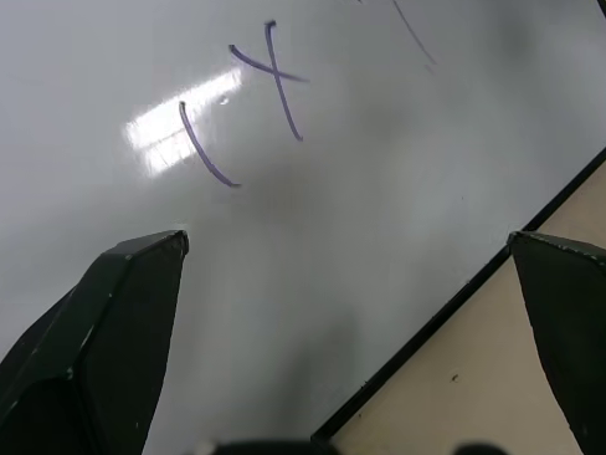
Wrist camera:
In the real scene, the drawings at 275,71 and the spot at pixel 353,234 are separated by 5.6 cm, point to point.
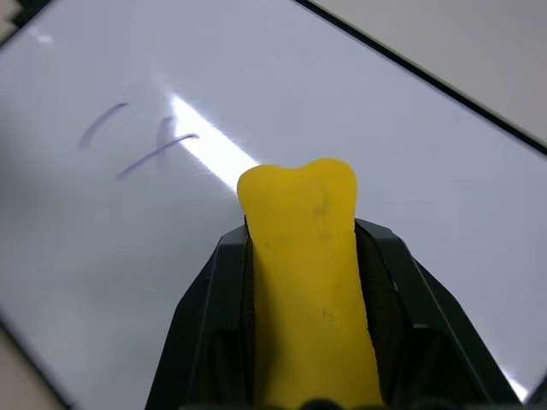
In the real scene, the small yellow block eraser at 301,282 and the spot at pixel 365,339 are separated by 1.9 cm, point to point.
